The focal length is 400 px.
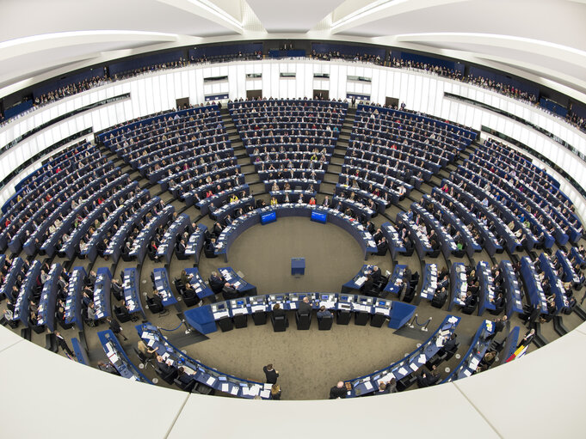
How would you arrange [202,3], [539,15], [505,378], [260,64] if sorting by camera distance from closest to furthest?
[505,378]
[539,15]
[202,3]
[260,64]

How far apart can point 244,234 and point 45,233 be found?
883cm

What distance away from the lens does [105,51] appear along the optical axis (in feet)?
88.1

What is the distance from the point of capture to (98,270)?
15233 mm

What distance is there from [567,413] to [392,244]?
15.7 meters

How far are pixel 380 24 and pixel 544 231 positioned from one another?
44.1 ft

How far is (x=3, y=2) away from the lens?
10667 mm

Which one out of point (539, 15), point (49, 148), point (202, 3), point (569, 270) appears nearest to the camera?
point (539, 15)

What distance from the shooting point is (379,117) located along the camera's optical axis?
94.8ft

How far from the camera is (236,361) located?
13.2 m

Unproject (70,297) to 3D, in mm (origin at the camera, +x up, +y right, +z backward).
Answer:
(-2801, -7977, -14253)

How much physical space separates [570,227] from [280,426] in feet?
64.5

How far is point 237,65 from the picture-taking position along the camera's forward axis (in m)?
32.3

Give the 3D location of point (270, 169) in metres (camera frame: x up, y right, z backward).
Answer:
(2.84, -1.27, -22.69)

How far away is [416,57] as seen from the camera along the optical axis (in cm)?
3144

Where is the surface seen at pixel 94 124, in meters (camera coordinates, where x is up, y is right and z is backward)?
(6.32, -13.27, -26.60)

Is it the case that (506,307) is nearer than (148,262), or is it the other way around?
(506,307)

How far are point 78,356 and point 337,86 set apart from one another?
27991mm

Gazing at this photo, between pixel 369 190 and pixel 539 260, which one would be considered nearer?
pixel 539 260

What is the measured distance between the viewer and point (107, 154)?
81.4ft

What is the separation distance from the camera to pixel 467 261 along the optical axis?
17206 mm

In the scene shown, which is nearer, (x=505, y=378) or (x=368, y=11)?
(x=505, y=378)

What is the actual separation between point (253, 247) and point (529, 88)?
65.3 ft
